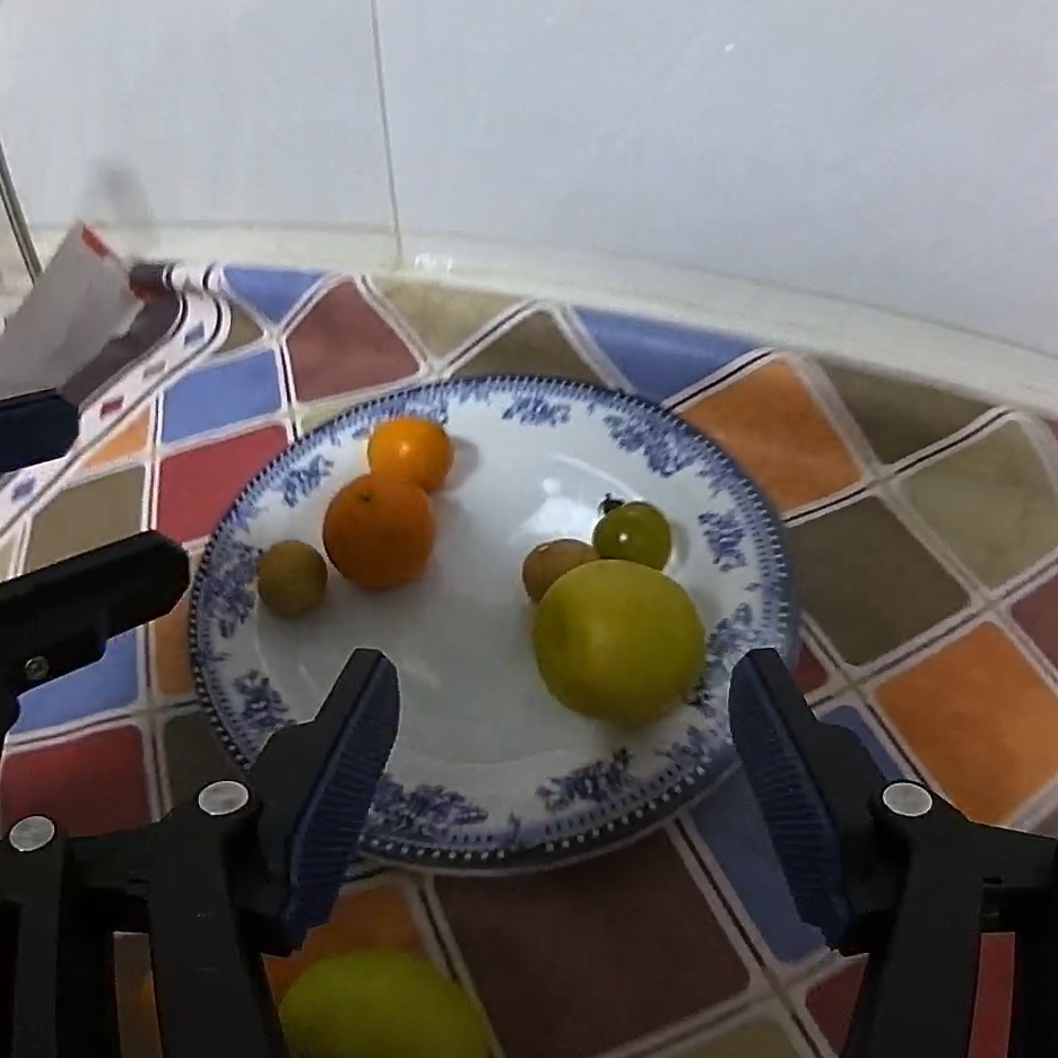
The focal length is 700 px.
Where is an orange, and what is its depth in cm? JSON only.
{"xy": [381, 519], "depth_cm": 23.2}
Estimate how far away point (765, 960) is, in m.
0.153
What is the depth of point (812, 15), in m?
0.215
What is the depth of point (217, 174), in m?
0.357
